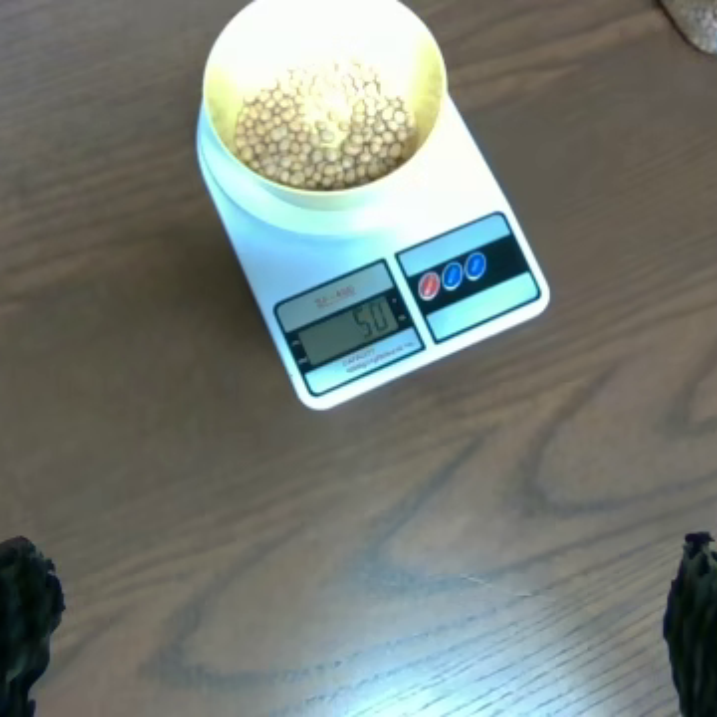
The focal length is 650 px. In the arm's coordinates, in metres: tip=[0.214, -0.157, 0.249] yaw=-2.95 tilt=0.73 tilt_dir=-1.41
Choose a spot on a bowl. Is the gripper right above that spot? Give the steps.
Bowl: pixel (281, 36)
Where the gripper would land: (355, 552)
Offset right in the picture ≈ -0.043 m
Offset up in the picture ≈ 0.264 m
Picture right, in the arm's axes = (cos(yaw), sin(yaw)) = (cos(-2.95), sin(-2.95)) = (-0.982, -0.190)
Picture up, in the arm's axes = (-sin(yaw), cos(yaw)) = (0.190, -0.982)
Move = offset right × picture right + offset up × picture up = -0.043 × (-0.982, -0.190) + 0.264 × (0.190, -0.982) = (0.092, -0.251) m
New position = tip + move = (0.214, -0.157) + (0.092, -0.251) = (0.306, -0.408) m
Distance to move = √(0.092² + (-0.251)²) = 0.267 m
Lined up (within 0.02 m)? 0.267 ≥ 0.02, so no
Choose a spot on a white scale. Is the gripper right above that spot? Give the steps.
White scale: pixel (393, 279)
Where the gripper would land: (355, 552)
Offset right in the picture ≈ 0.019 m
Offset up in the picture ≈ 0.144 m
Picture right, in the arm's axes = (cos(yaw), sin(yaw)) = (cos(-2.95), sin(-2.95)) = (-0.982, -0.190)
Picture up, in the arm's axes = (-sin(yaw), cos(yaw)) = (0.190, -0.982)
Move = offset right × picture right + offset up × picture up = 0.019 × (-0.982, -0.190) + 0.144 × (0.190, -0.982) = (0.009, -0.145) m
New position = tip + move = (0.214, -0.157) + (0.009, -0.145) = (0.223, -0.302) m
Distance to move = √(0.009² + (-0.145)²) = 0.145 m
Lined up (within 0.02 m)? 0.145 ≥ 0.02, so no
